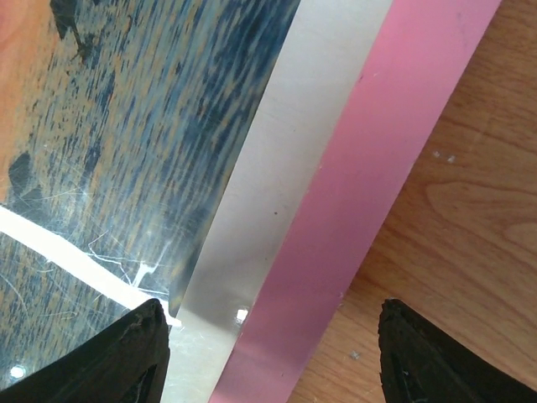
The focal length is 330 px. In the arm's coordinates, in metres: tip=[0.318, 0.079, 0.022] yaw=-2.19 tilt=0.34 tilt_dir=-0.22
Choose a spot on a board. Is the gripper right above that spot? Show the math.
Board: pixel (129, 100)
Spot straight below the gripper: (275, 305)
Error right in the image ≈ -0.046 m
Error up in the image ≈ 0.062 m
Image right, in the arm's axes = (cos(yaw), sin(yaw)) = (cos(-2.19), sin(-2.19)) = (-0.580, -0.814)
Image up, in the arm's axes = (-sin(yaw), cos(yaw)) = (0.814, -0.580)
Move = error right * image right + error up * image up = -0.046 * (-0.580, -0.814) + 0.062 * (0.814, -0.580) = (0.077, 0.001) m
New position = tip + move = (0.318, 0.079) + (0.077, 0.001) = (0.395, 0.080) m
Distance to move = sqrt(0.077^2 + 0.001^2) = 0.077 m
Lined up (within 0.02 m)? 0.077 >= 0.02, so no
